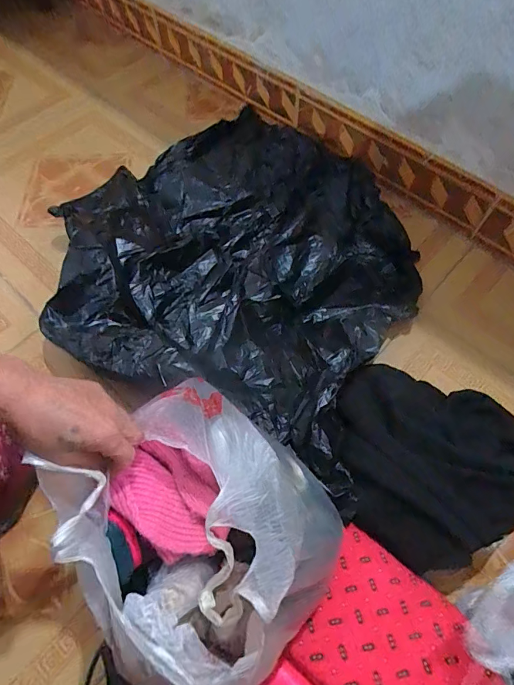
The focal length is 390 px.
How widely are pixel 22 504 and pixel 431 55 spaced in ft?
3.17

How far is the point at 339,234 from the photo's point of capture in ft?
2.56

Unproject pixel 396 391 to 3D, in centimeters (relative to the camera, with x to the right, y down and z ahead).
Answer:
(20.0, 7.0, 56.2)

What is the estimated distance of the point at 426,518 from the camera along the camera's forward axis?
0.49m

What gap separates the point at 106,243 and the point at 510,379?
0.73 meters

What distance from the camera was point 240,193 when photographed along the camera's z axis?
0.85m

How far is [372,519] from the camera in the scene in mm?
503

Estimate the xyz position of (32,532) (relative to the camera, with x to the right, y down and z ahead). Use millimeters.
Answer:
(-326, 276, 573)

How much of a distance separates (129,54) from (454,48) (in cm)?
64.4

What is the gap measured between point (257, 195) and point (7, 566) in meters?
0.79

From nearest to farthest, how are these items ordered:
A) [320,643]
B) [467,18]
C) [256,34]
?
[320,643] → [467,18] → [256,34]

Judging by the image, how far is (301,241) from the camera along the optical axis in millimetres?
775

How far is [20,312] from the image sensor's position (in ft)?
2.46

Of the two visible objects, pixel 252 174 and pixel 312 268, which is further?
pixel 252 174

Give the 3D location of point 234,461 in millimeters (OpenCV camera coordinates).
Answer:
(-20, 108, 355)

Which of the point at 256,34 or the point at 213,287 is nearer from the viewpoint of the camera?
the point at 213,287

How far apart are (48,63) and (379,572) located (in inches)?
47.93

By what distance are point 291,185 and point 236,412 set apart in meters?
0.62

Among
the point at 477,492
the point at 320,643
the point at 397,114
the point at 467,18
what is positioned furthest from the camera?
the point at 397,114

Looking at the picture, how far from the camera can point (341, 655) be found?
0.41 meters

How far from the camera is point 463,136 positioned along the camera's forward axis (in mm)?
727

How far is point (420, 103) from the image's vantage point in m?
0.74
